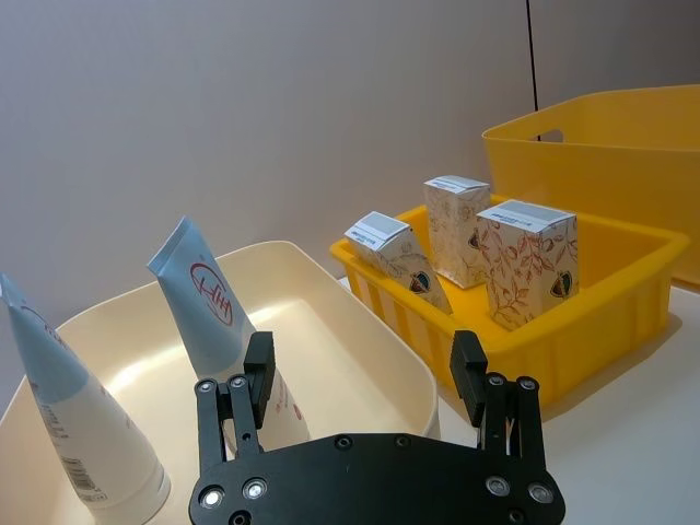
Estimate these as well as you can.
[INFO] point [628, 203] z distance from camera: 358mm
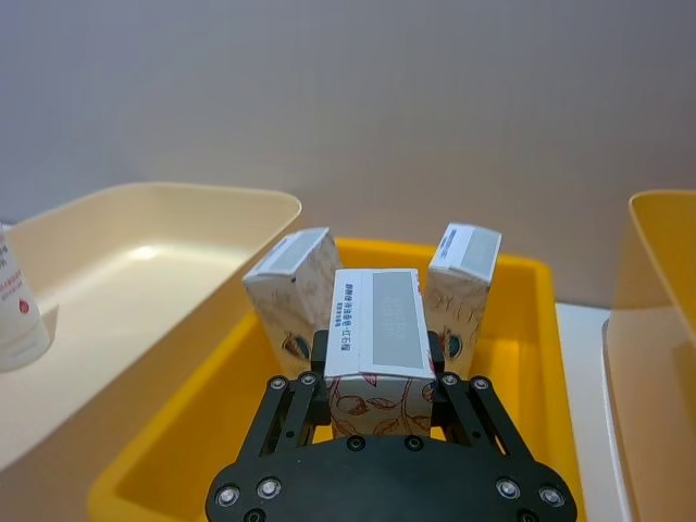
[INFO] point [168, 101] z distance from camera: 428mm
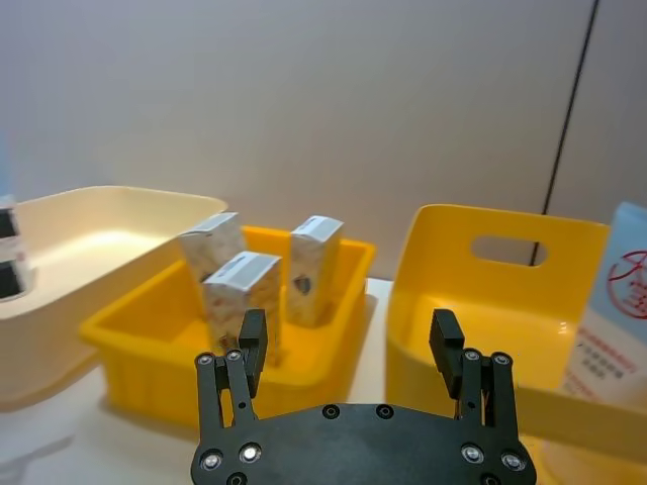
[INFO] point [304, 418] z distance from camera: 119mm
